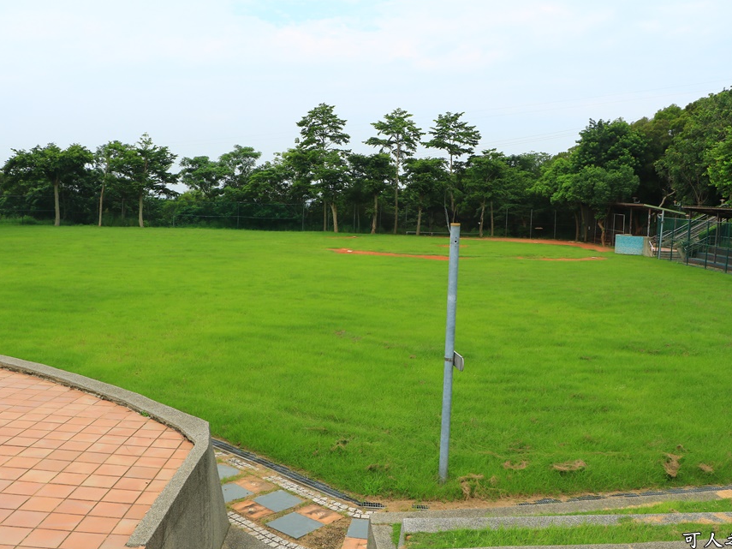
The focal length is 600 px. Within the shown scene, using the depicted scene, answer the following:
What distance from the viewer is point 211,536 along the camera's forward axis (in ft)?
11.3

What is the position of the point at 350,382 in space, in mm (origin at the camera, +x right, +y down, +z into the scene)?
(-171, 1193, 6602)

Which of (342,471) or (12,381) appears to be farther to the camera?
(12,381)

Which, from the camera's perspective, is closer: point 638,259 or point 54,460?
point 54,460

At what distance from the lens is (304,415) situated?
222 inches

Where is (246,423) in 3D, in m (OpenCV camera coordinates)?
(-1.07, 1.34, 5.37)

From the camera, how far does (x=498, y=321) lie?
10.2 meters

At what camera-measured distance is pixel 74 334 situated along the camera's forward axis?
848 centimetres

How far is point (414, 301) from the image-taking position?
39.7 feet

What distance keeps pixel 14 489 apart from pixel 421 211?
41.9 meters

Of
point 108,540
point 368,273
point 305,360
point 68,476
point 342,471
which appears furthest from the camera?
point 368,273

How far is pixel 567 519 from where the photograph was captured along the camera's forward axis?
129 inches

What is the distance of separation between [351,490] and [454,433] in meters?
1.29

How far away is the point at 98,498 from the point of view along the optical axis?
10.6 ft

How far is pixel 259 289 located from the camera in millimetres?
13140

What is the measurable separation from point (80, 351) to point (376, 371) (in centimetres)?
378

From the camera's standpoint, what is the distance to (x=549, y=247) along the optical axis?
104 feet

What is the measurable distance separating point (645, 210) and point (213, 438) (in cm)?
3746

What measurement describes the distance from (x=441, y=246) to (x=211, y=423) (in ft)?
85.9

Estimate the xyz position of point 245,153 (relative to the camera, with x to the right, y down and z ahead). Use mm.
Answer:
(-10371, -10372, 51093)

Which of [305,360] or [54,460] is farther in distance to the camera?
[305,360]

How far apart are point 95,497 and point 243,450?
1.82 m

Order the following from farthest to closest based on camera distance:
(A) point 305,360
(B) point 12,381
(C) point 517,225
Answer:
(C) point 517,225
(A) point 305,360
(B) point 12,381
